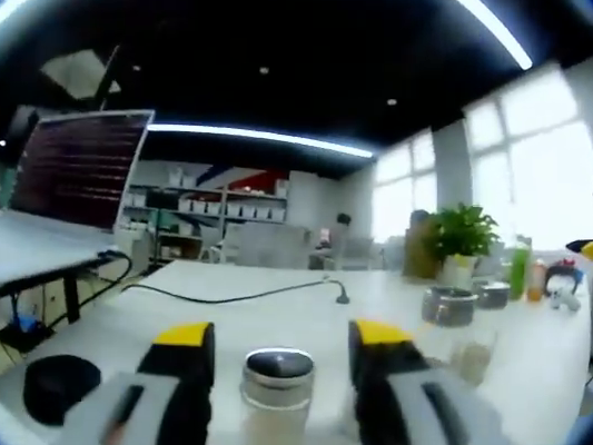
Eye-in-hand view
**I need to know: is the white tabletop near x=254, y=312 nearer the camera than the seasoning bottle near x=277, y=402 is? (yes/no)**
No

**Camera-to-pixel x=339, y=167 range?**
561 cm

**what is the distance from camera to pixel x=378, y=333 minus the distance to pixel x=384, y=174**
-410 cm

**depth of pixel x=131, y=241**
283 cm

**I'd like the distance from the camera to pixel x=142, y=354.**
20 cm

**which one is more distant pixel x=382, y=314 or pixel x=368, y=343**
Pixel x=382, y=314

